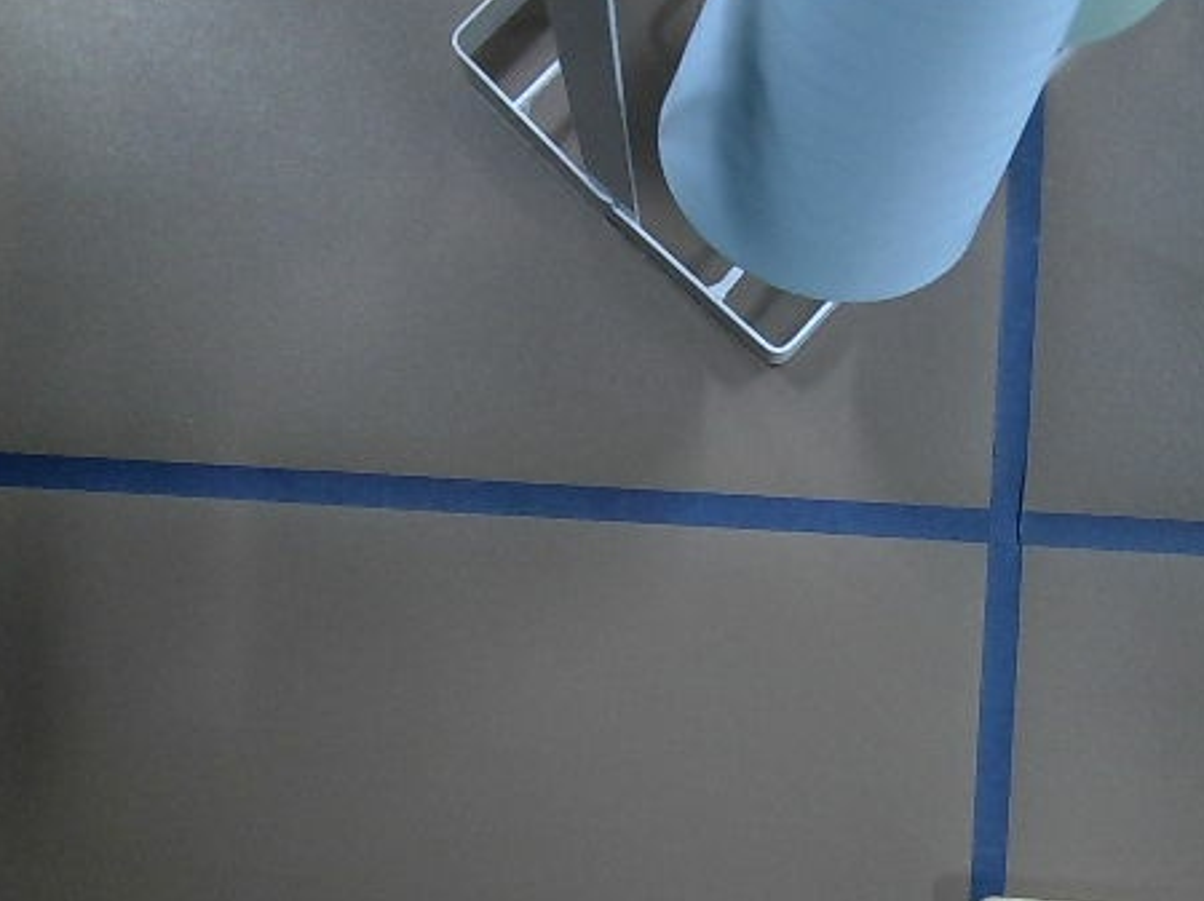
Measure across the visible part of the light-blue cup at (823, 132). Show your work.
Physical span ≈ 7.5 cm
Edge pixels: (662, 132), (1020, 132)
Span in pixels = 1020 - 662 = 358 px
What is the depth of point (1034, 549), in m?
0.360
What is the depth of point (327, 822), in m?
0.359
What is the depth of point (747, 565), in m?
0.361
